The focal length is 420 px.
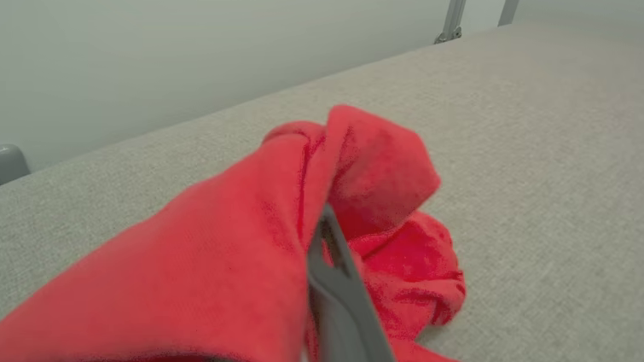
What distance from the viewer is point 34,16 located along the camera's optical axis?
488 mm

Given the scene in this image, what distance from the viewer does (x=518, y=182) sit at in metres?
0.30

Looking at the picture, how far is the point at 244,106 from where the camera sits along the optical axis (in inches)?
16.48

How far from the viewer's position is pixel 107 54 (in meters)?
0.57

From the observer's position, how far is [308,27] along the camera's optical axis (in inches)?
31.80

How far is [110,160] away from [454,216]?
10.43 inches

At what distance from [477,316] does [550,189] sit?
0.443ft

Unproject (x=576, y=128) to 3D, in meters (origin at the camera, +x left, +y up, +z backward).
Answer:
(-0.222, 0.046, -0.372)

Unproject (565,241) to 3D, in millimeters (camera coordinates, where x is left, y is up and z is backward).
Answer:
(-149, -37, -257)

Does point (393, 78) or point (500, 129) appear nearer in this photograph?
point (500, 129)

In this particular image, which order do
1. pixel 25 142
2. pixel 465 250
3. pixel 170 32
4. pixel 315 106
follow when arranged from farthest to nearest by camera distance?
1. pixel 170 32
2. pixel 25 142
3. pixel 315 106
4. pixel 465 250

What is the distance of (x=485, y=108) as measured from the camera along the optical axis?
0.40m

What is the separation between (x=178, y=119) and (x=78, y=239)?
1.621 feet

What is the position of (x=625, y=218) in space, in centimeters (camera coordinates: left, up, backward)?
(-20.0, -2.5, -27.8)

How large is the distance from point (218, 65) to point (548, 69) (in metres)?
0.49

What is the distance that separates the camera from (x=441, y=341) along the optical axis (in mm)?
198

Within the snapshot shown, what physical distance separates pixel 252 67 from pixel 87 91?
0.29m

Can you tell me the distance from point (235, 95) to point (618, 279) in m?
0.66

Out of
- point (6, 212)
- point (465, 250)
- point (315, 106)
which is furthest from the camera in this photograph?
point (315, 106)

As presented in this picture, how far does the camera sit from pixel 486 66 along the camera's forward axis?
19.48 inches

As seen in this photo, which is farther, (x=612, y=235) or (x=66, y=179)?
(x=66, y=179)

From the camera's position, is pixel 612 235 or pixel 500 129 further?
pixel 500 129

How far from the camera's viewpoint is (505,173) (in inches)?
12.19
